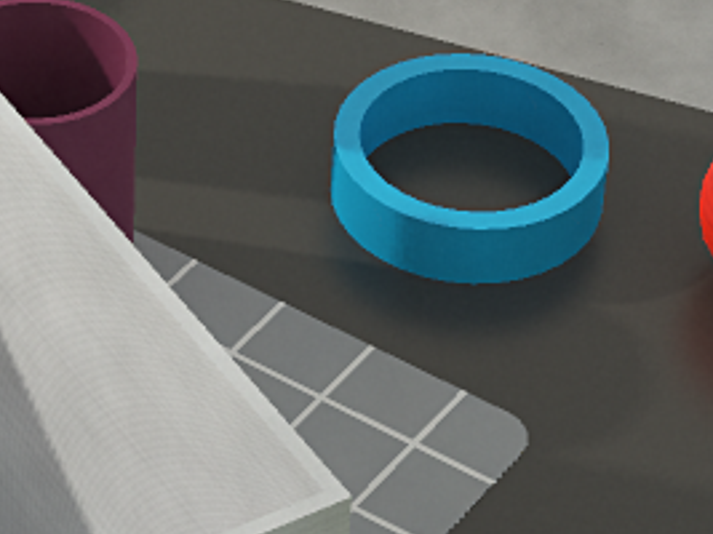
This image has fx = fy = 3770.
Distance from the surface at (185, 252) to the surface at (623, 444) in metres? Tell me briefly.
Best guess: 0.17 m.

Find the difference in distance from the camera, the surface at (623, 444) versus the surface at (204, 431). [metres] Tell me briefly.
Something like 0.21 m.

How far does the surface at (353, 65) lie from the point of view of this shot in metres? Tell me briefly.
Somewhere near 1.34 m.

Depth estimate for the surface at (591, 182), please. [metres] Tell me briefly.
Its depth is about 1.26 m.

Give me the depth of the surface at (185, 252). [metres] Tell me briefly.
Approximately 1.26 m.

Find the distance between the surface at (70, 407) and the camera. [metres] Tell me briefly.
Approximately 1.06 m.

